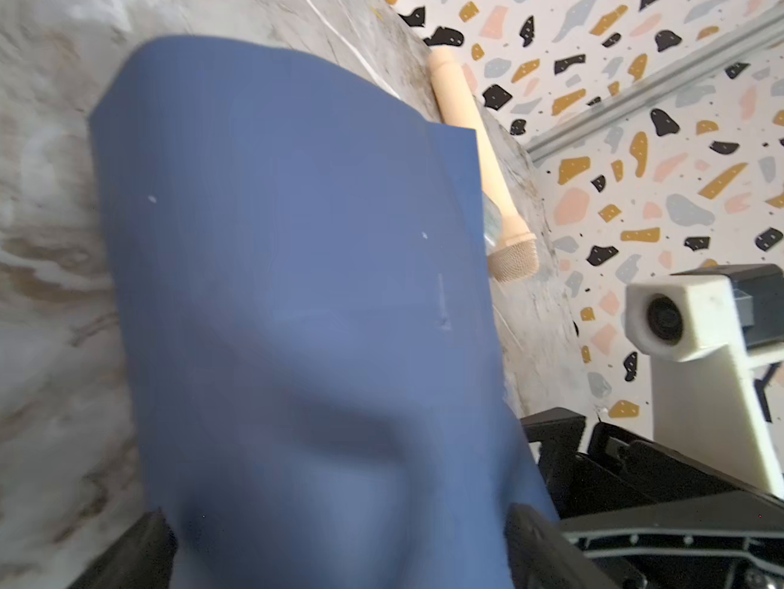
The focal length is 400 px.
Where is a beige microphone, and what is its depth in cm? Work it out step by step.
Position in the image: (514, 262)
Opposite edges: (448, 47), (520, 278)
Size in pixels = √((520 - 448)² + (278 - 47)²) = 242 px
Actual size ≈ 23.2 cm
Depth = focal length · actual size / size in pixels = 400 · 23.2 / 242 = 38.3 cm
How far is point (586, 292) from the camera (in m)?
0.663
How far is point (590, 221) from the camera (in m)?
0.669
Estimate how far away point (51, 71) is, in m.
0.146
